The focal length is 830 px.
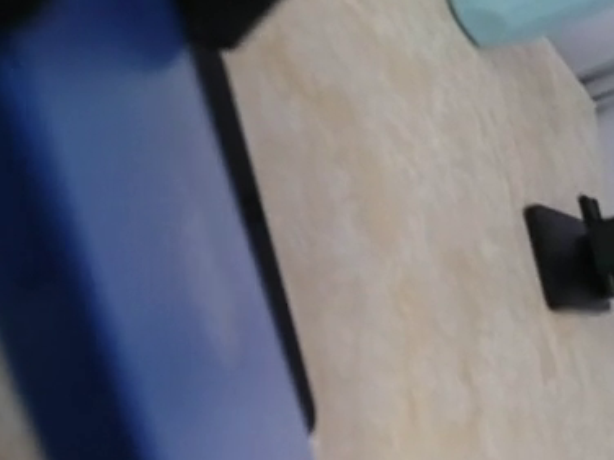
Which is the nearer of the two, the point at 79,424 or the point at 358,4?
the point at 79,424

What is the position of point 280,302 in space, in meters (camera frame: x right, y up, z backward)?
(-0.009, -0.025, -0.284)

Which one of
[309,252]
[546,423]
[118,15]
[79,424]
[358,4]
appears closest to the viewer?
[79,424]

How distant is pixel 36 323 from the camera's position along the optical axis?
4.7cm

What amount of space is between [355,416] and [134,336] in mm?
270

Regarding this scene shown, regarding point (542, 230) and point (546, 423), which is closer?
point (546, 423)

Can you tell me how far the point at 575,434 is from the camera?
48.6 cm

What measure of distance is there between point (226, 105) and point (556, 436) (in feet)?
0.958

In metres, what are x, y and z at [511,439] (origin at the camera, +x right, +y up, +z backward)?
(0.106, -0.108, -0.415)

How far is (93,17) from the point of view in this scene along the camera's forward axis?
6.4cm

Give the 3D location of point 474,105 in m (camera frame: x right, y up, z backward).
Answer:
(0.105, 0.079, -0.515)

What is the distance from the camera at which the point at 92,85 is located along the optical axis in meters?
0.058

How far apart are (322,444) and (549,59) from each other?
0.508 metres

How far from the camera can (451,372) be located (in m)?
0.383

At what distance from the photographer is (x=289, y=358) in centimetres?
28.0

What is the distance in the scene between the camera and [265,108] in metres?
0.329

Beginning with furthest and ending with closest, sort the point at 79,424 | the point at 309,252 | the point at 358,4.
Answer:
1. the point at 358,4
2. the point at 309,252
3. the point at 79,424

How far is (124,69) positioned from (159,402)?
3.0 cm

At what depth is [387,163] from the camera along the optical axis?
0.398 meters

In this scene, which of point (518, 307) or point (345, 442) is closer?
point (345, 442)

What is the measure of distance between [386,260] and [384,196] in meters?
0.033

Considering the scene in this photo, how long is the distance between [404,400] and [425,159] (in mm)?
142

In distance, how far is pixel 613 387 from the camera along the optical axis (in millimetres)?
570
